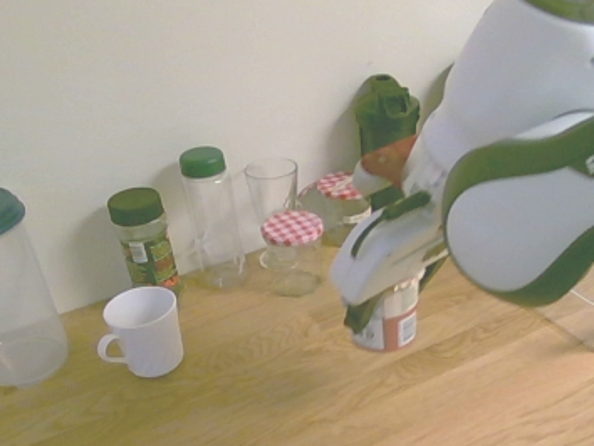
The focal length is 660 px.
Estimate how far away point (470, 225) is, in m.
0.369
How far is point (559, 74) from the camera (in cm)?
40.4
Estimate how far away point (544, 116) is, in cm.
42.7
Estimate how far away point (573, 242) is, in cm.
34.1
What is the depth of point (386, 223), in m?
0.482
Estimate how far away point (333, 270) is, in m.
0.525
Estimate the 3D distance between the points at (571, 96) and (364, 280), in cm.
19.2
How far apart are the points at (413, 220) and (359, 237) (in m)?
0.058
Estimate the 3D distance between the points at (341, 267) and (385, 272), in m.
0.035
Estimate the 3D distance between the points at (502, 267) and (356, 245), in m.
0.146
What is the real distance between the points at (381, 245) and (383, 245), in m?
0.001
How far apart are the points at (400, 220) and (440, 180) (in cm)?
4.3
